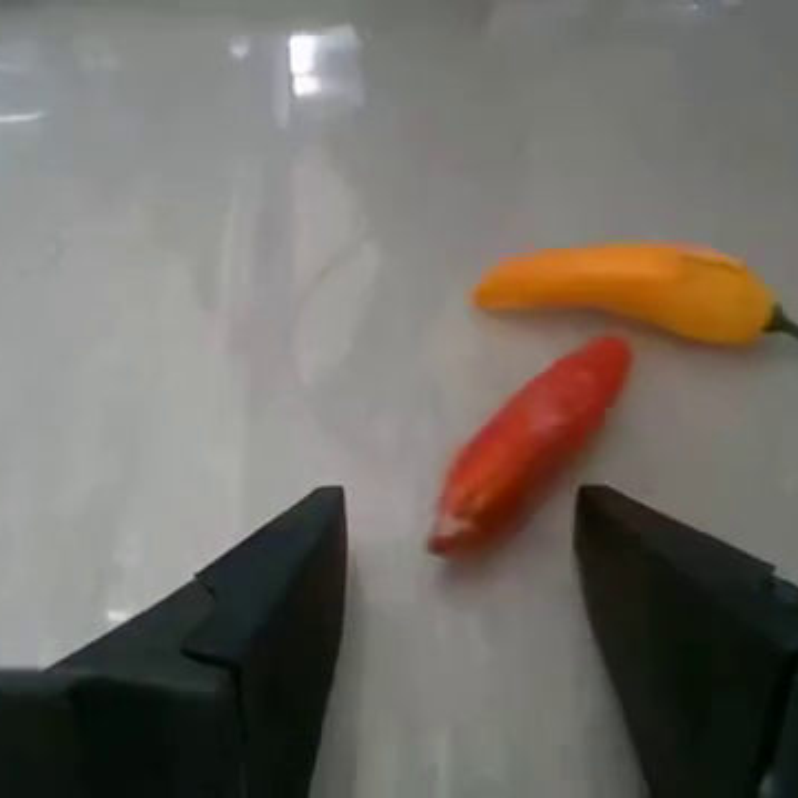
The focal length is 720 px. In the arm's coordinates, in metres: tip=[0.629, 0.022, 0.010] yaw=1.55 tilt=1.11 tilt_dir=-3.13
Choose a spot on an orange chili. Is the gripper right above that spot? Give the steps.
Orange chili: pixel (637, 293)
Going straight down, the gripper lands at: (464, 531)
Error right in the picture ≈ 0.035 m
Error up in the picture ≈ 0.044 m
Picture right, in the arm's axes = (cos(yaw), sin(yaw)) = (cos(1.55), sin(1.55)) = (0.021, 1.000)
Picture up, in the arm's axes = (-sin(yaw), cos(yaw)) = (-1.000, 0.021)
Move = error right · picture right + error up · picture up = 0.035 · (0.021, 1.000) + 0.044 · (-1.000, 0.021) = (-0.043, 0.036) m
Goal = tip + move = (0.629, 0.022) + (-0.043, 0.036) = (0.586, 0.058) m
Length of the move = √((-0.043)² + 0.036²) = 0.056 m
Lined up (within 0.02 m)? 0.056 ≥ 0.02, so no
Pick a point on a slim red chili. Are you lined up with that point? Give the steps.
Slim red chili: pixel (530, 440)
Going straight down, the gripper lands at: (464, 531)
Error right in the picture ≈ 0.012 m
Error up in the picture ≈ 0.012 m
Picture right, in the arm's axes = (cos(yaw), sin(yaw)) = (cos(1.55), sin(1.55)) = (0.021, 1.000)
Picture up, in the arm's axes = (-sin(yaw), cos(yaw)) = (-1.000, 0.021)
Move = error right · picture right + error up · picture up = 0.012 · (0.021, 1.000) + 0.012 · (-1.000, 0.021) = (-0.012, 0.012) m
Goal = tip + move = (0.629, 0.022) + (-0.012, 0.012) = (0.617, 0.034) m
Length of the move = √((-0.012)² + 0.012²) = 0.017 m
Lined up (within 0.02 m)? 0.017 < 0.02, so yes
